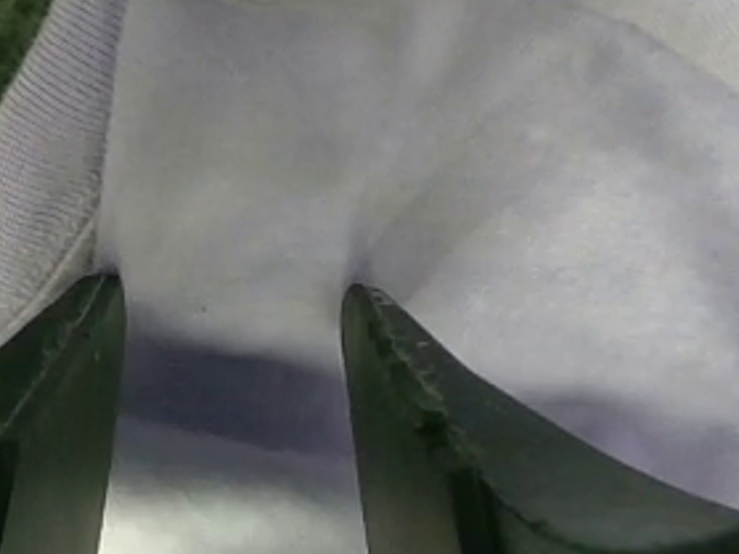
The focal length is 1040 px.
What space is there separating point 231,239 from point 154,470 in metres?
0.05

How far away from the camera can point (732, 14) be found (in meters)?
0.13

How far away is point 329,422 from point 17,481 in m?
0.09

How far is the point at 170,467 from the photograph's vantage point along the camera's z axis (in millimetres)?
171

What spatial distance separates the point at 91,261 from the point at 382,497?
0.05 m

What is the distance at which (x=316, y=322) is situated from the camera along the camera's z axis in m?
0.16

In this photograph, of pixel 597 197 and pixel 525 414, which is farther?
pixel 597 197

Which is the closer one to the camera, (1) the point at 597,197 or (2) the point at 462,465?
(2) the point at 462,465

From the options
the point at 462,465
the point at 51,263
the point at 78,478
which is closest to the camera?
the point at 462,465

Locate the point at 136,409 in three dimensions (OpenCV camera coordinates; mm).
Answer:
(-37, 21, 162)

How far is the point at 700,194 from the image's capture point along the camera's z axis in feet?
0.47

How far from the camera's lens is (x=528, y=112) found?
13.5cm

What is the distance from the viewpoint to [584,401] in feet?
0.56

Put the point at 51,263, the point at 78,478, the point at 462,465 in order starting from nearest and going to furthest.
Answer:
the point at 462,465, the point at 78,478, the point at 51,263

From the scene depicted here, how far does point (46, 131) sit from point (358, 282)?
50mm

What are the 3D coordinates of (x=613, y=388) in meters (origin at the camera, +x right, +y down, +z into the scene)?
(0.038, 0.017, 0.171)

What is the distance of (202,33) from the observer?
4.72 inches

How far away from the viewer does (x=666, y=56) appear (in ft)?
0.43

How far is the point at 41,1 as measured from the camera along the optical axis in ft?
0.39

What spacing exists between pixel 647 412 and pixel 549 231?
4.4cm

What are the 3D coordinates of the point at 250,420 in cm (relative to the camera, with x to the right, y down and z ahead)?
(-2.0, 2.3, 16.9)

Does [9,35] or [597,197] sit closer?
[9,35]

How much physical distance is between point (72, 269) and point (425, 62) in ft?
0.18
